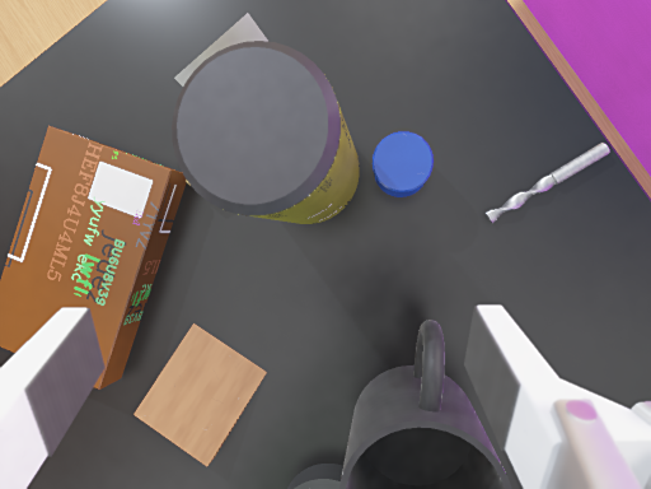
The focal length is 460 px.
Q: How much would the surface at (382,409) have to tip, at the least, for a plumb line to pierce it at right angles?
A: 90 degrees
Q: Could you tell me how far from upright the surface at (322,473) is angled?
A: 1 degree
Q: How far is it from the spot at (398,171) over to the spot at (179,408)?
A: 8 inches
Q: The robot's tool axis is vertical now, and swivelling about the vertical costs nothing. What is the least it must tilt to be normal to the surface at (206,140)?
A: 0 degrees
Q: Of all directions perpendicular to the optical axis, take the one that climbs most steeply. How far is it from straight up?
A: 82 degrees
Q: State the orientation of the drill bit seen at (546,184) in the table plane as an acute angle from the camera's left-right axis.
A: 32 degrees
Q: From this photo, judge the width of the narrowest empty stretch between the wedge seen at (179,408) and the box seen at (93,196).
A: 1 inch
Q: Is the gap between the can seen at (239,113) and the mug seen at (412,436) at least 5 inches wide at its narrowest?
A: nope
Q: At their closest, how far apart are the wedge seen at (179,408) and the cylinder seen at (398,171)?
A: 5 inches
